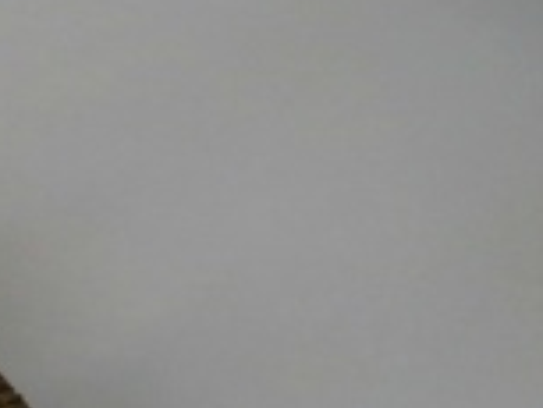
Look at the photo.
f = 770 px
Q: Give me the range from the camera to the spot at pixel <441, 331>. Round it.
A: 12 in.
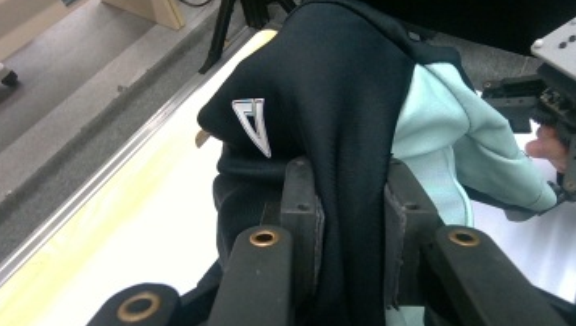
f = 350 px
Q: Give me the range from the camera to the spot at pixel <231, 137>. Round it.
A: 6 in.
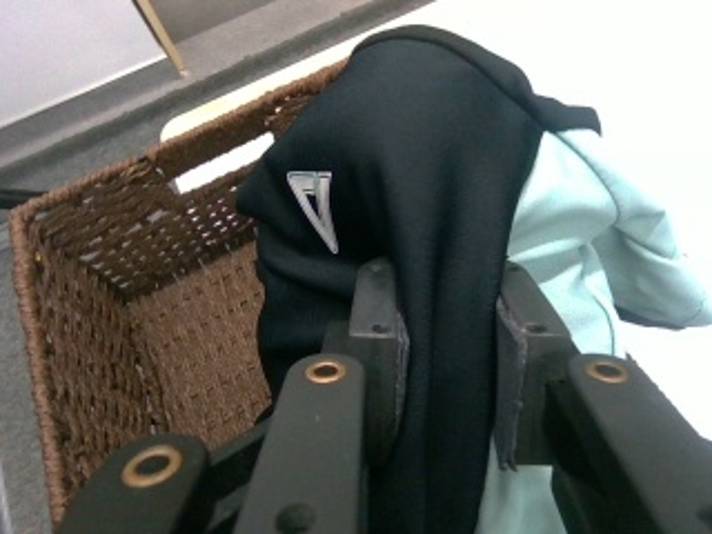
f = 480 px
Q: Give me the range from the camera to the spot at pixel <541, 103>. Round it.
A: 5 in.
